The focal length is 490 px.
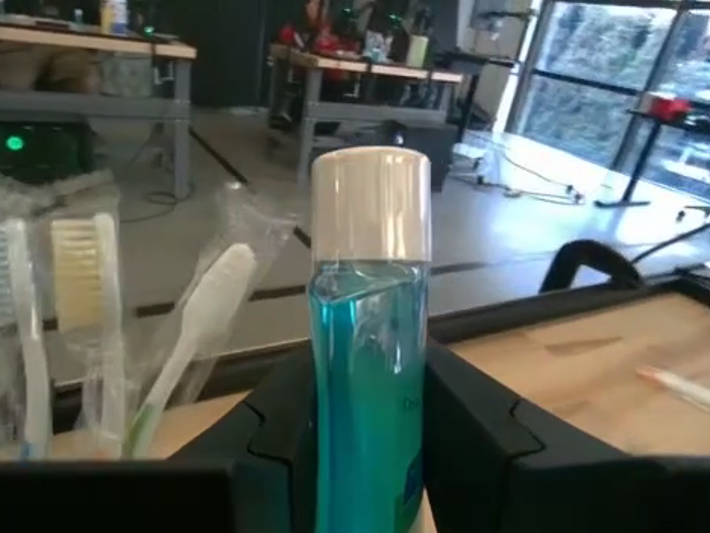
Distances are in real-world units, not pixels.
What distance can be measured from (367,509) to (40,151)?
2724 millimetres

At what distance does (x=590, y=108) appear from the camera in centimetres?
474.6

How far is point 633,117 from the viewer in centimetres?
435.5

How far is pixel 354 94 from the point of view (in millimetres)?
3567

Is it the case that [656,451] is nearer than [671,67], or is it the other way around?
[656,451]

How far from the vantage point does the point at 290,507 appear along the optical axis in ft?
0.196

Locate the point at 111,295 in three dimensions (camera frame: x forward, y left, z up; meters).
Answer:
(0.136, 0.070, -0.008)

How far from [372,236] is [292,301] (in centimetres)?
207.4

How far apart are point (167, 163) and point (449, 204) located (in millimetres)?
1998

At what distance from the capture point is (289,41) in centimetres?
357.6

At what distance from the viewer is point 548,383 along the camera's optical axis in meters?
0.410

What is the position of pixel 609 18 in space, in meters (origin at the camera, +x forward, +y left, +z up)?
(4.554, -2.279, 2.225)

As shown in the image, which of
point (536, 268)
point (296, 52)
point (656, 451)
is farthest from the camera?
point (296, 52)

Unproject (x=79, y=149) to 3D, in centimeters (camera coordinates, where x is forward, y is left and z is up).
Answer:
(235.4, 137.2, 58.3)

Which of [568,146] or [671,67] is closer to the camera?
[671,67]

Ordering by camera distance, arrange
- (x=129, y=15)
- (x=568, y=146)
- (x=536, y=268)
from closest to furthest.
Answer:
1. (x=129, y=15)
2. (x=536, y=268)
3. (x=568, y=146)

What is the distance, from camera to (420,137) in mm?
3628

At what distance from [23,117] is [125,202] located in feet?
2.182

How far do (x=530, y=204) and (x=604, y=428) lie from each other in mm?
3800

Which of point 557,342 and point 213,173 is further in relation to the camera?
point 213,173

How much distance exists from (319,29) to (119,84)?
147.1 cm

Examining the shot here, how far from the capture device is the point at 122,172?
3089mm

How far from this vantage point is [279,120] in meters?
3.827
